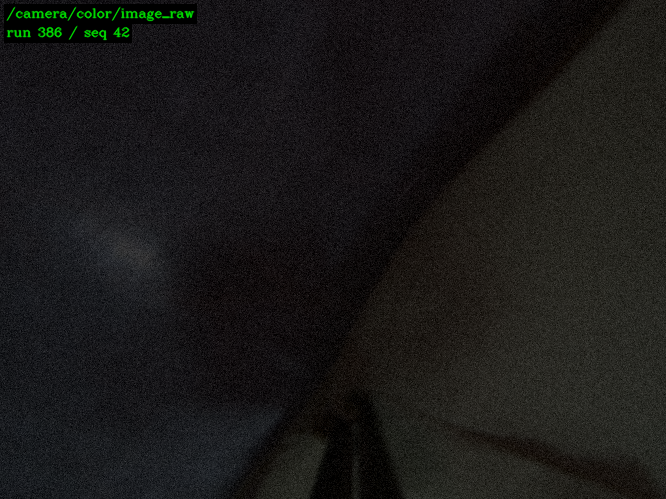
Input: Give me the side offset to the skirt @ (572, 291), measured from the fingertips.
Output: Right by 6.6 cm.
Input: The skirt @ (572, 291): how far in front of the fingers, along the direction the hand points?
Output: ~1.3 cm.
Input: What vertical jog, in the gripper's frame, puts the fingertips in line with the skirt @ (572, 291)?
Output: Up by 3.9 cm.
